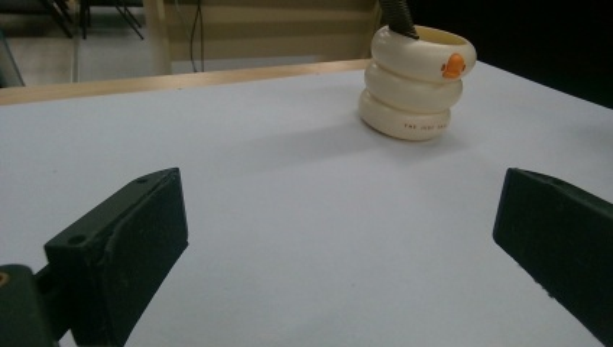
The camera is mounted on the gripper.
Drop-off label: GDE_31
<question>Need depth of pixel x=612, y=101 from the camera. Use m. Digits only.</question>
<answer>0.976</answer>
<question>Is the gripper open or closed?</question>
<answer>It is open.</answer>
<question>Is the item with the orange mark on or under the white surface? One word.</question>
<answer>On</answer>
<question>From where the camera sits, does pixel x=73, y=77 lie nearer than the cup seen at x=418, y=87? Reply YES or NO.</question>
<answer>NO.</answer>
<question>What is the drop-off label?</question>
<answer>GDE_31</answer>
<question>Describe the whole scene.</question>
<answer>A cream, ring-shaped stacked container with an orange duck-like mark stands on a white tabletop, with a dark ridged object sticking up at its rim. Two dark gripper fingers frame the view on the left and right. Chair legs and a hanging cable are visible in the background.</answer>
